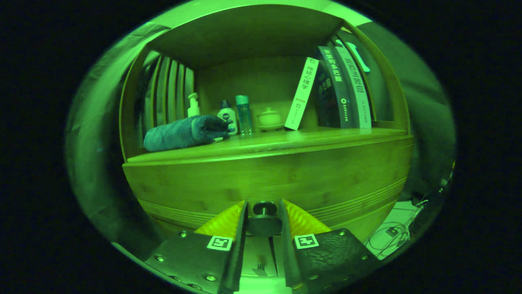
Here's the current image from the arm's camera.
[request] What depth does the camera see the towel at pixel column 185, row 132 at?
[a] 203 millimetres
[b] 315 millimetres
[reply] a
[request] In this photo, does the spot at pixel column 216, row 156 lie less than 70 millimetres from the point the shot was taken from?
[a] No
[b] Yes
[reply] a
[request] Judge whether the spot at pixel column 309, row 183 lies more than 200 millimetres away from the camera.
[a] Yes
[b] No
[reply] b
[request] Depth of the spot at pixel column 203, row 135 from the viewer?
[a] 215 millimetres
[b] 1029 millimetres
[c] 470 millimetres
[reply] a
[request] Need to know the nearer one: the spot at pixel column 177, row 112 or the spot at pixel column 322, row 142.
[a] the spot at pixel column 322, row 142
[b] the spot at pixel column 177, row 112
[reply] a
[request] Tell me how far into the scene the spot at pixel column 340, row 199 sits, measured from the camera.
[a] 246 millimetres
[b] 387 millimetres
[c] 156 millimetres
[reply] c
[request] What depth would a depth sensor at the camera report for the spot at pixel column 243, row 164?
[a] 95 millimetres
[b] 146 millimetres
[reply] b
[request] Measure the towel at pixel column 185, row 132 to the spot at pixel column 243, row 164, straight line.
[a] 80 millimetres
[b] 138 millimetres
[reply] b
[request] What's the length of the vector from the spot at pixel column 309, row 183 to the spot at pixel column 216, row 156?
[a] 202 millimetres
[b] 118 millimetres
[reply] b
